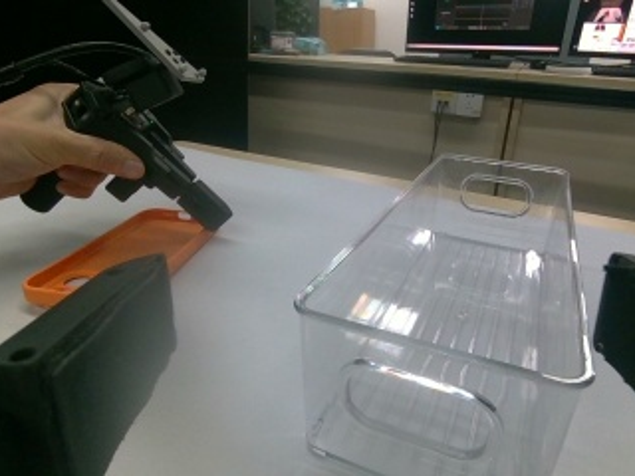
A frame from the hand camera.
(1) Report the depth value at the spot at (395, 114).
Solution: ~1546 mm.
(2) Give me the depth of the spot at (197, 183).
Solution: ~353 mm.
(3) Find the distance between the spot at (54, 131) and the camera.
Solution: ~288 mm.
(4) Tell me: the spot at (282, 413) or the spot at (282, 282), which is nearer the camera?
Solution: The spot at (282, 413).
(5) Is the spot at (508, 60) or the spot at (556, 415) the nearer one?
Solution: The spot at (556, 415).
